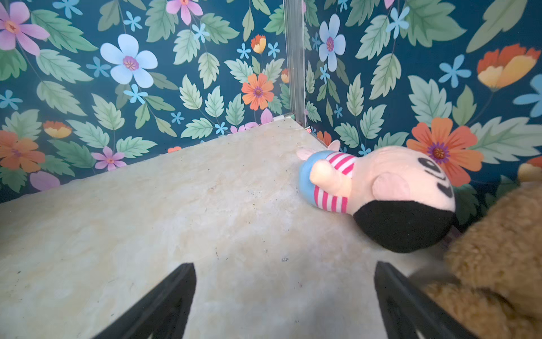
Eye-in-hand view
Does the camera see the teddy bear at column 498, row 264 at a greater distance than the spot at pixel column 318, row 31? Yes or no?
No

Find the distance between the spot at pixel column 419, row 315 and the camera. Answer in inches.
2.5 in

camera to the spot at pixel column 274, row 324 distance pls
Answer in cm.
18.3 cm

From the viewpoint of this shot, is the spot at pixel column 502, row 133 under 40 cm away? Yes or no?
Yes

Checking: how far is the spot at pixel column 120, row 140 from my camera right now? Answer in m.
0.431 m

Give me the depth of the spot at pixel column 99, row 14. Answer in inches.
12.9 in

